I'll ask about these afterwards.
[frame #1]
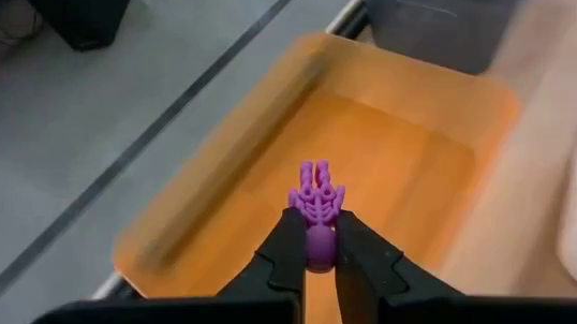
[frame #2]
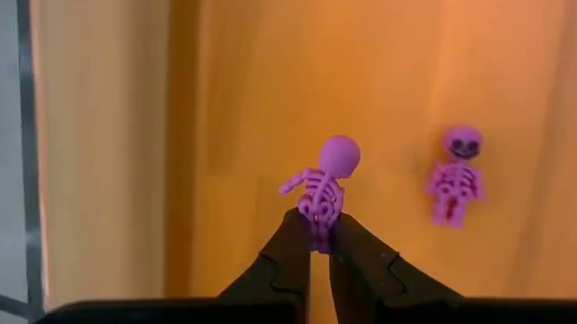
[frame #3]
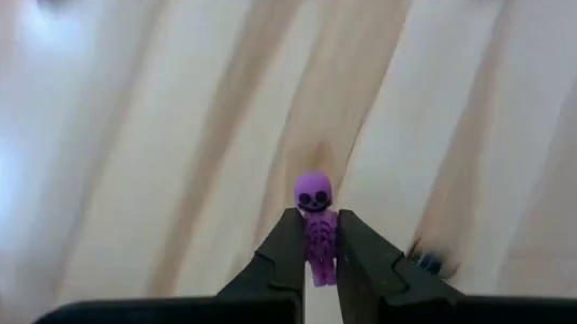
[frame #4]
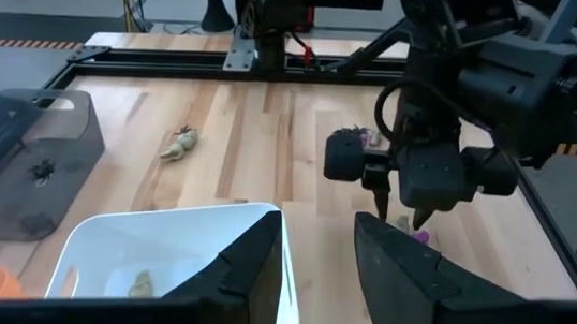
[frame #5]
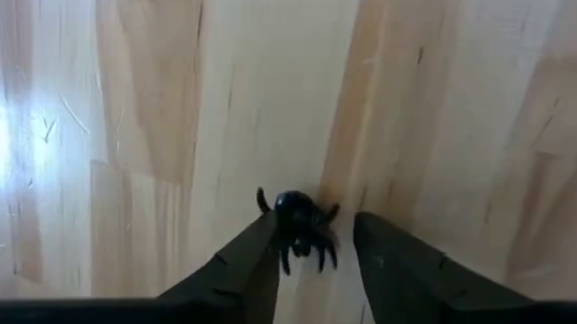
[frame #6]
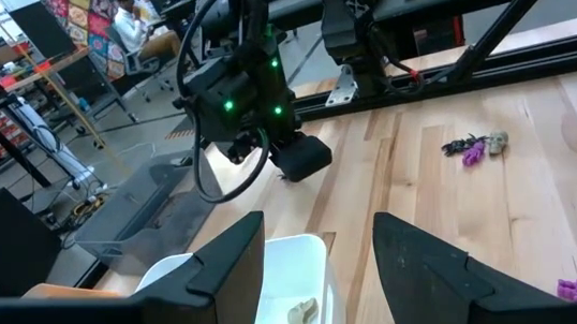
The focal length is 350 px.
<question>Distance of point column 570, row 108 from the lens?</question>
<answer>0.417 m.</answer>
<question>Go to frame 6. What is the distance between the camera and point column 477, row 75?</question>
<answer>0.523 m.</answer>
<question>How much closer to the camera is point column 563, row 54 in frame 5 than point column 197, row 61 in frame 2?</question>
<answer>0.062 m.</answer>
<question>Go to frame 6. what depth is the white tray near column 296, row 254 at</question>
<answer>0.318 m.</answer>
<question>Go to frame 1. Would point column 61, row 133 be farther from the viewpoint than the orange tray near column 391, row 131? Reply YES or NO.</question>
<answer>YES.</answer>
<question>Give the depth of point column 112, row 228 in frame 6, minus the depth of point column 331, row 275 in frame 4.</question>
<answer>0.167 m.</answer>
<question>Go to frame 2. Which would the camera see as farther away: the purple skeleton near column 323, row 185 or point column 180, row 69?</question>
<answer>Point column 180, row 69.</answer>
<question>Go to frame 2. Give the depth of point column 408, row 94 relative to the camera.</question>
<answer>0.126 m.</answer>
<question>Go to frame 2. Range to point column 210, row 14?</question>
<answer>0.140 m.</answer>
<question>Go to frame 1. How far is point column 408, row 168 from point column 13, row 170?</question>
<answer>2.061 m.</answer>
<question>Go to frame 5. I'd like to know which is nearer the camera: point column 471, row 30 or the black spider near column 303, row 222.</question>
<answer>Point column 471, row 30.</answer>
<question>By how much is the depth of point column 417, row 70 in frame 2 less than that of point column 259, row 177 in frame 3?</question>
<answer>0.073 m.</answer>
